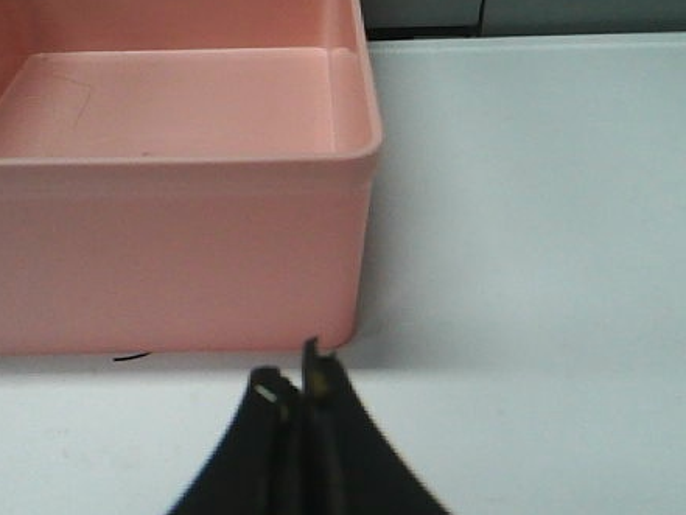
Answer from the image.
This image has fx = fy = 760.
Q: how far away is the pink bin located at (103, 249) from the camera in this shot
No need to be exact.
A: Approx. 28 cm
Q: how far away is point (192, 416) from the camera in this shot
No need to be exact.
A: Approx. 30 cm
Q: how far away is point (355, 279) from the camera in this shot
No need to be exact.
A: Approx. 30 cm
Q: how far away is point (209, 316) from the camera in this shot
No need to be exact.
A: Approx. 31 cm
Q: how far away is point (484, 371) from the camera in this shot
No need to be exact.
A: Approx. 32 cm
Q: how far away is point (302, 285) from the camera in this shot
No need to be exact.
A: Approx. 30 cm
